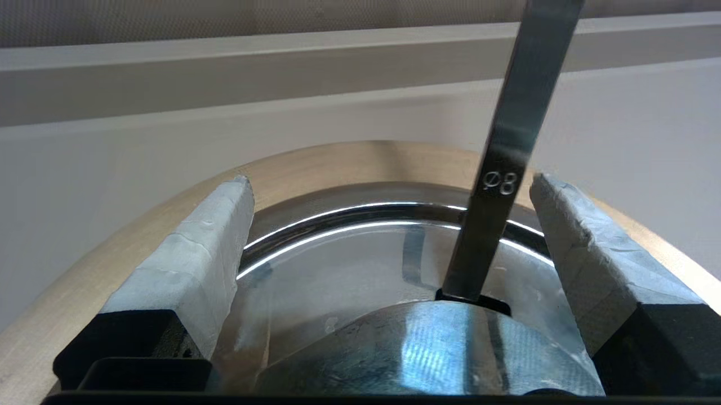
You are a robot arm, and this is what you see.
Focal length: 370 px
the surface at (163,73) distance to camera:
18.7 centimeters
the surface at (316,158) distance from the surface at (295,279):
6.2 centimeters
farther from lens, the surface at (320,228) or the surface at (413,155):
the surface at (413,155)
measured depth of the surface at (316,158):
17.9 centimeters
the surface at (385,157) distance to camera:
18.4 centimeters
range delta the surface at (129,154) minus the surface at (295,279):
3.3 centimeters
distance between the surface at (163,73) and the surface at (320,228):
11.8 centimeters
